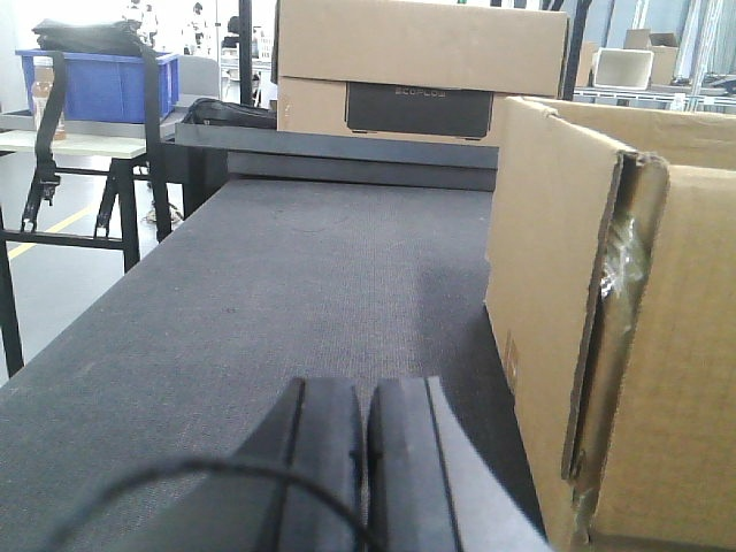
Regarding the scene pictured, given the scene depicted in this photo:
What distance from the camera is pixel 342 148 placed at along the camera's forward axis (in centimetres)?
93.2

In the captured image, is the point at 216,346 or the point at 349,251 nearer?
the point at 216,346

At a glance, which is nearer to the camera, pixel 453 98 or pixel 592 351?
pixel 592 351

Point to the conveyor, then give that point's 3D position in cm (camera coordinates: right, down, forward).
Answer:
(300, 299), at (-5.1, 4.6, 53.9)

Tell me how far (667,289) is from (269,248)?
50.5 cm

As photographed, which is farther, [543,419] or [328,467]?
[543,419]

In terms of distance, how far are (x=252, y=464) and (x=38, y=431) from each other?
1.082 feet

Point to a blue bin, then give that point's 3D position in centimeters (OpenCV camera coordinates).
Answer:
(98, 84), at (-57.0, -37.2, 127.8)

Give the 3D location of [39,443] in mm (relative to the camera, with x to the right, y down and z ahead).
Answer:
(-184, 112, 336)

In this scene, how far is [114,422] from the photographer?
35.6cm

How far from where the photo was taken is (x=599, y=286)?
218mm

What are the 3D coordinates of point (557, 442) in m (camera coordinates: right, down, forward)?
(0.094, 0.089, 0.267)

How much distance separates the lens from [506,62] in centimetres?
91.9

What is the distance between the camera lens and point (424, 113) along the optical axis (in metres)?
0.934

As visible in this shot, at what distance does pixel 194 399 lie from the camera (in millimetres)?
382

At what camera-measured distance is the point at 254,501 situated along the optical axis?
68 mm

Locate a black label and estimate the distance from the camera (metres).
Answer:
(419, 112), 0.933 metres

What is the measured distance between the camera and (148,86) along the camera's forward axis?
1.268 meters

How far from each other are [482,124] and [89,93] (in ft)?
2.896

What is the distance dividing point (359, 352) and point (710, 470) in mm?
266
